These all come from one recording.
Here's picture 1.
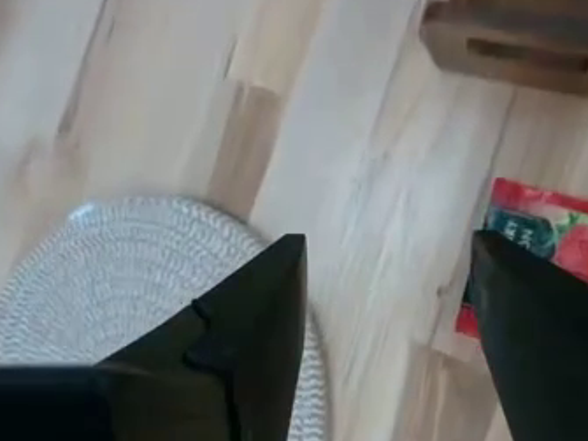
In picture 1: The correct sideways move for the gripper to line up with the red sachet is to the right.
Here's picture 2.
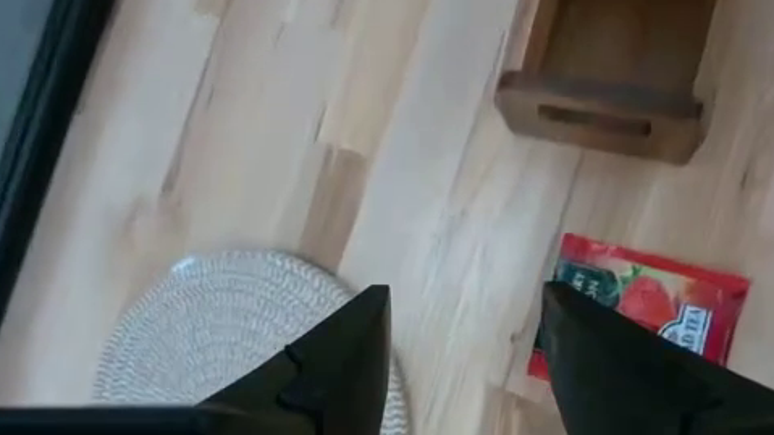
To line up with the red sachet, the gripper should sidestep right.
